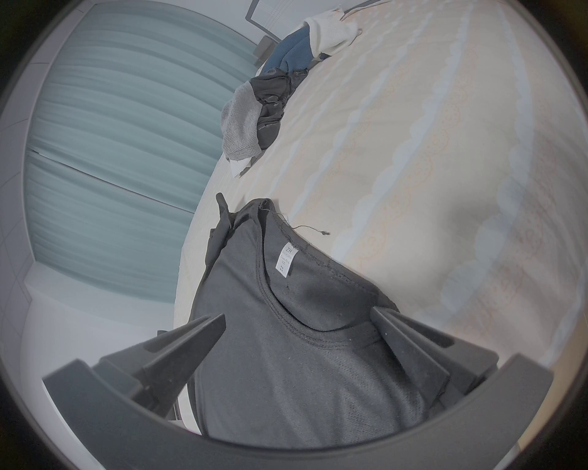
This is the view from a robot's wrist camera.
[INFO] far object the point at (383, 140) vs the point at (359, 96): the point at (359, 96)
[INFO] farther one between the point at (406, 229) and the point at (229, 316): the point at (229, 316)
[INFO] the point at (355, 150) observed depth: 13.2 cm
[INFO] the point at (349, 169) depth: 13.2 cm
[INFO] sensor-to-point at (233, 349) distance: 18.6 cm
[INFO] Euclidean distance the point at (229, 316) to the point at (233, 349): 5.1 cm
